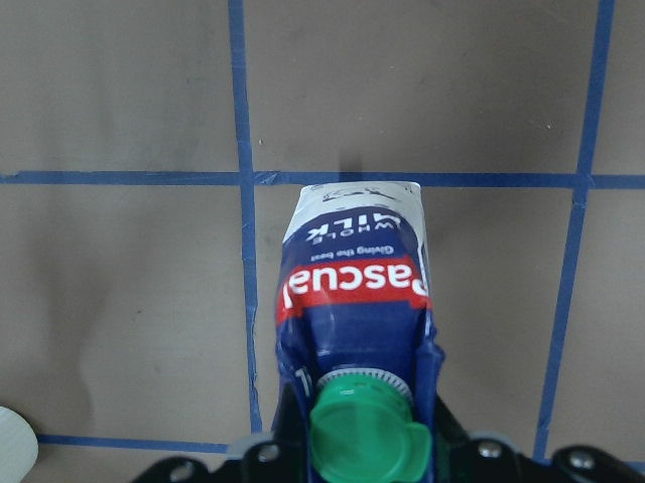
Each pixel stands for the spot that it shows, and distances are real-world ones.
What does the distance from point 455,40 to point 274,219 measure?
0.570ft

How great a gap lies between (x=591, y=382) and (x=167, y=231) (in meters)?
0.351

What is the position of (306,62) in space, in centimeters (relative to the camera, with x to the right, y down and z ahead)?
(-1.2, -12.1, 31.7)

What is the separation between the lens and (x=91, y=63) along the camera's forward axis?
0.327 m

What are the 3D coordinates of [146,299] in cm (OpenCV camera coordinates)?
(-14.3, 4.6, 37.5)

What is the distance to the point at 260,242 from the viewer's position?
0.355 m

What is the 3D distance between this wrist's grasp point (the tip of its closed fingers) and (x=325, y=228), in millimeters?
66

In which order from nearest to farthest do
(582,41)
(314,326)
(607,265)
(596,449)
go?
(596,449) → (314,326) → (582,41) → (607,265)

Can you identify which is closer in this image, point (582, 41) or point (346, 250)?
point (346, 250)

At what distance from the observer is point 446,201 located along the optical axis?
33.6 centimetres

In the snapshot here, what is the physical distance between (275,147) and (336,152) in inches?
1.70

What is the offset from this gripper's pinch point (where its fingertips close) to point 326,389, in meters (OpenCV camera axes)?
(-0.011, -0.013, -0.021)

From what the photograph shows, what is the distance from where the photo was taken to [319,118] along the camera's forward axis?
327 millimetres

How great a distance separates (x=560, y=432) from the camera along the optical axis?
383 millimetres

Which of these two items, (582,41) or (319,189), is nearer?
(319,189)

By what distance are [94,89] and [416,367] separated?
0.307m

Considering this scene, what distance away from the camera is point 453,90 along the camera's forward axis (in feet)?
1.035

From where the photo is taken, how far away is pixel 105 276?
372 mm

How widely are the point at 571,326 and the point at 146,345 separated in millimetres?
338

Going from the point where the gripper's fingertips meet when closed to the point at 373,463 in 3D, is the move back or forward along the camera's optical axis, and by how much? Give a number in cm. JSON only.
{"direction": "back", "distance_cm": 2.8}

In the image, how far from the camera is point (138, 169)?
1.135 feet

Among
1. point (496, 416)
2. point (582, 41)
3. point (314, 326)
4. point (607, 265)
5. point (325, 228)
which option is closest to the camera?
point (314, 326)

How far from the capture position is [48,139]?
1.130 feet

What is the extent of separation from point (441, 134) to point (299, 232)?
6.89 inches

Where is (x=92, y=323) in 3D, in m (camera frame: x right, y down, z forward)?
(-0.191, 0.068, 0.385)

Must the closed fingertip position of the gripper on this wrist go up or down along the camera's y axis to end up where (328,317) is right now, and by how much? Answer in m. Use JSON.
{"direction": "up", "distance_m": 0.034}

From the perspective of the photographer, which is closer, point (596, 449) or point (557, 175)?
point (596, 449)
